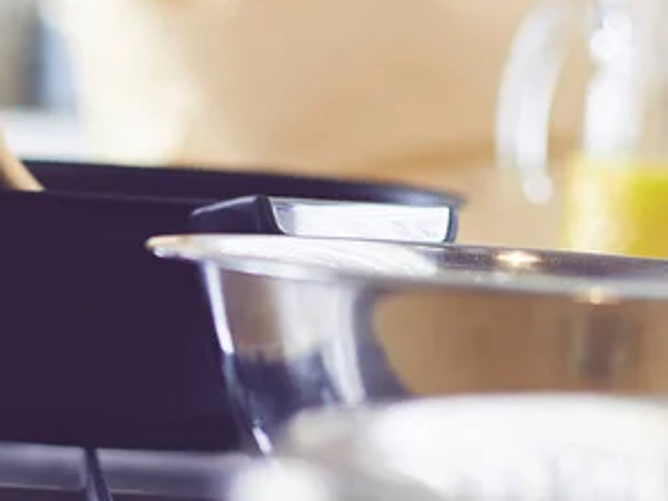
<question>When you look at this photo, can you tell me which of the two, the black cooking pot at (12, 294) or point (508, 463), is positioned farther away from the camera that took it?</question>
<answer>the black cooking pot at (12, 294)</answer>
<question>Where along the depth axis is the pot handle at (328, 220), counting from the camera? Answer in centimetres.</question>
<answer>98.3 cm</answer>
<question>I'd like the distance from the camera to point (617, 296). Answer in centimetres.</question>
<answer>79.0 cm</answer>
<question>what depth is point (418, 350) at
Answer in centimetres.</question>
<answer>79.5 cm</answer>
